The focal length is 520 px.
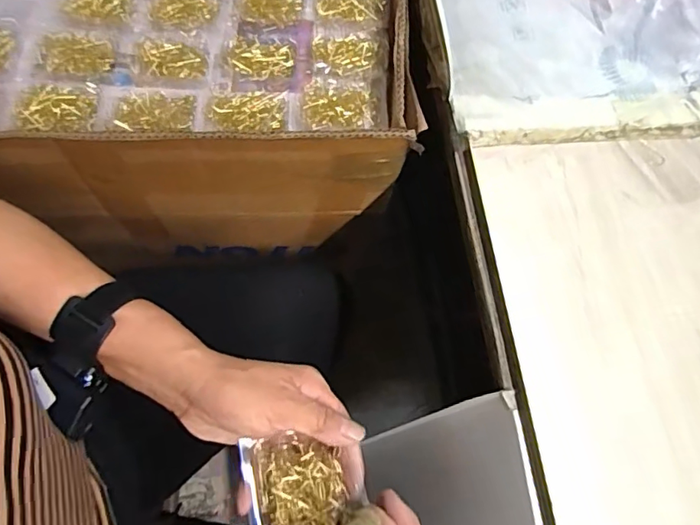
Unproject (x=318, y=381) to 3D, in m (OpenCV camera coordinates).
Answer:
(-0.023, 0.079, 0.362)

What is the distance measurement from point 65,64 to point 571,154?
0.444 metres

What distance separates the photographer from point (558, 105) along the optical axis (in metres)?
0.431

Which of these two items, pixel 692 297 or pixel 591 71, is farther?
pixel 591 71

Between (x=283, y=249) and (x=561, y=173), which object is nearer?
(x=561, y=173)

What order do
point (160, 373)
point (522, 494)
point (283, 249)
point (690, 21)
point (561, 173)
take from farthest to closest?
point (283, 249) → point (690, 21) → point (561, 173) → point (522, 494) → point (160, 373)

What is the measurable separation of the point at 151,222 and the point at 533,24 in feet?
1.404

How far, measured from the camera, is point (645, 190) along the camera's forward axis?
0.413 m

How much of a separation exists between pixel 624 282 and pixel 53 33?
20.92 inches

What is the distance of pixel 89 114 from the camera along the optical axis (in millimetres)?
426

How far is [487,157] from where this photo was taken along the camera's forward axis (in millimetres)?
412

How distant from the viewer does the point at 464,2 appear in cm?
44.4

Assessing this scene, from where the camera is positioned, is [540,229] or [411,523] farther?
[540,229]

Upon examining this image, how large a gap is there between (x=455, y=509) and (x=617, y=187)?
26.7 cm

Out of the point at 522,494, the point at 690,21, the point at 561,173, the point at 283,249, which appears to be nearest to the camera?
the point at 522,494

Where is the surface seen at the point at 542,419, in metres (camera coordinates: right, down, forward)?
(0.124, 0.100, 0.360)

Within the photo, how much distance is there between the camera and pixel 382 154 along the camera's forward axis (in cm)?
45.3

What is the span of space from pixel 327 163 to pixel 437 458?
25.2 cm

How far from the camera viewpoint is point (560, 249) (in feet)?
1.279

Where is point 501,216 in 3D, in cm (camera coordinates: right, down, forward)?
(11.2, -3.6, 39.6)

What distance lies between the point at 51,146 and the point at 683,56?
1.771 feet

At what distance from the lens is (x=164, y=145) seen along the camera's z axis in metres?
0.407

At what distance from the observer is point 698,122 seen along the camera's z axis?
438 mm
